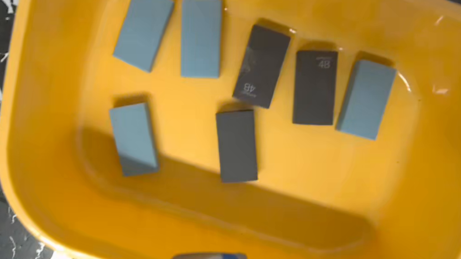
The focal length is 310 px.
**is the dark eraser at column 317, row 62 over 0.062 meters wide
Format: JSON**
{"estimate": false}

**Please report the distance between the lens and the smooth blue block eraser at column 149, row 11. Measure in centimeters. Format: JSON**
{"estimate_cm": 18.9}

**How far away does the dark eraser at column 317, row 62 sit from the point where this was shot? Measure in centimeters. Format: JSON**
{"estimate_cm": 19.5}

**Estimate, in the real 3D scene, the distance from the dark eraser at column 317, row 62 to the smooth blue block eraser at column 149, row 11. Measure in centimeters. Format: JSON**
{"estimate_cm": 10.9}

